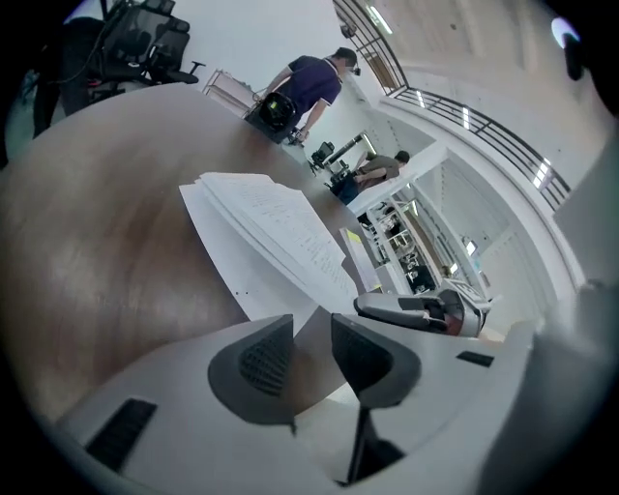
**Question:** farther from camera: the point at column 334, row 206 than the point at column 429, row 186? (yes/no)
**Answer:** no

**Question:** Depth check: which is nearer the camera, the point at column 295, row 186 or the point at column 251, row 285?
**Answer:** Looks like the point at column 251, row 285.

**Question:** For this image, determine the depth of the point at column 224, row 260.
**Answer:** Roughly 0.165 m from the viewpoint.

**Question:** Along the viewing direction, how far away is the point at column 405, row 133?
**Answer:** 2.607 m from the camera.

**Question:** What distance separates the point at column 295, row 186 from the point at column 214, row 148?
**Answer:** I'd say 0.270 m.

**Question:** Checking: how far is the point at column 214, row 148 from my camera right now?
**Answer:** 0.244 m or so.

